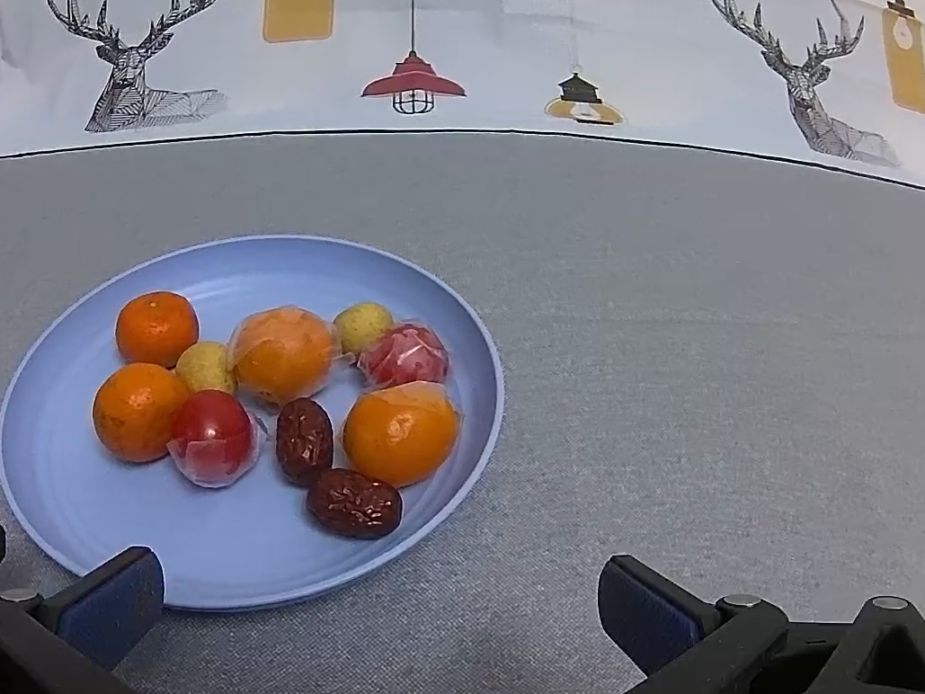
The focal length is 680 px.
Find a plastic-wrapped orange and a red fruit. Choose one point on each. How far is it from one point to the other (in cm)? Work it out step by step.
Plastic-wrapped orange: pixel (280, 351), depth ≈ 25.5 cm
Red fruit: pixel (410, 351), depth ≈ 26.2 cm
Difference across the image ≈ 5.0 cm
Depth difference = 26.2 − 25.5 = 0.7 cm
Total distance = √(difference across the image² + depth difference²) = √(5.0² + 0.7²) = 5.0 cm
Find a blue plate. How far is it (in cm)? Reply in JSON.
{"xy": [244, 545], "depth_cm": 22.9}
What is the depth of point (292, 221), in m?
0.383
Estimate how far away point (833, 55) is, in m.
0.486
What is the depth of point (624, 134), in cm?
46.4
